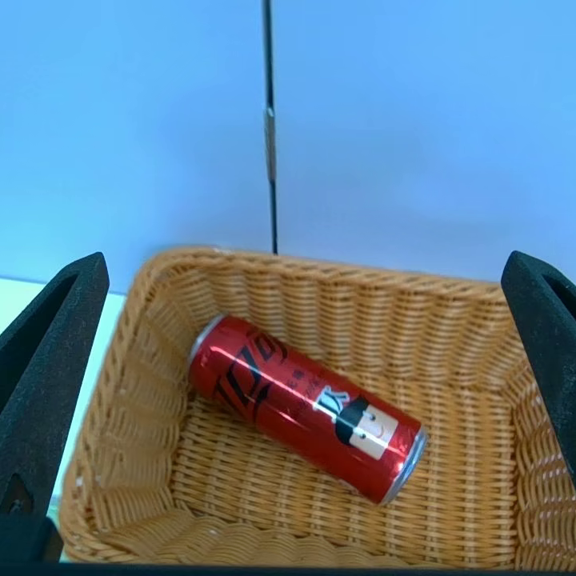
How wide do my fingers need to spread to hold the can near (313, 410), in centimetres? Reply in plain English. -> The can near (313, 410) is approximately 5 cm in width.
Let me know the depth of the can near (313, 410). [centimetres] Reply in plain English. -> The camera is separated from the can near (313, 410) by 31 cm.
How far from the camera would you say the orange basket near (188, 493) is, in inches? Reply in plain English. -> In camera coordinates, the orange basket near (188, 493) has a depth of 13 in.
